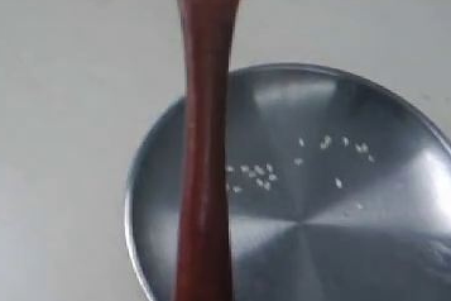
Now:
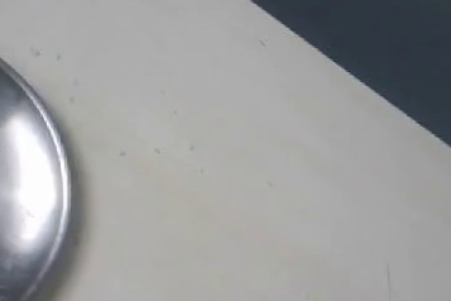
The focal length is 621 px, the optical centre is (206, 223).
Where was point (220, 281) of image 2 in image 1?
out of view
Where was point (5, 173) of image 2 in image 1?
[415, 207]
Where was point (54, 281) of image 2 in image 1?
out of view
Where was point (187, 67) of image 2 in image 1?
out of view
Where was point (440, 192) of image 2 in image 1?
out of view
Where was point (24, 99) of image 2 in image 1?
[428, 135]
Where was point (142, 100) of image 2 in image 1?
out of view
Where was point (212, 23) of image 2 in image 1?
out of view
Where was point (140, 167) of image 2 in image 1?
out of view
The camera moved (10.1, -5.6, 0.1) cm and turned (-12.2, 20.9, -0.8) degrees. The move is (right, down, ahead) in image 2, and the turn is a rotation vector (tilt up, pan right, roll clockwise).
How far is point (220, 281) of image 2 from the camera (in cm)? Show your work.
In image 1: out of view, so can't triangulate
Depth by eye ≈ 40.2 cm
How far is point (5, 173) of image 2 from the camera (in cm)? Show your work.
In image 1: (415, 207)
Lens distortion: small
Corrected for the turn = (415, 207) rotated by (12.2, -20.9, 0.8) degrees = (184, 76)
Shift in x = 184 - 5 = 179 px
Pixels from centre = 184 - 206 = -22 px
Depth = (focal length · move right - pixels from centre · move ahead) / shift = (621 · 10.1 - (-22) · 0.1) / 179 = (6272.1 - (-2.2)) / 179 = 6274.3 / 179 = 35.1 cm
